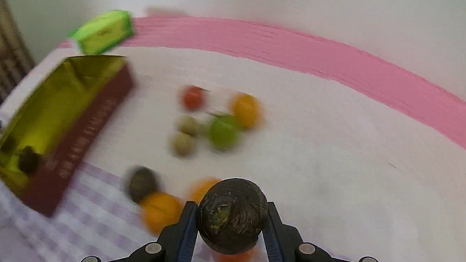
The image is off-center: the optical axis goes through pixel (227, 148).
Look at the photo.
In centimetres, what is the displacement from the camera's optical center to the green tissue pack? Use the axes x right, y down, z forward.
(-24.9, -25.2, 34.6)
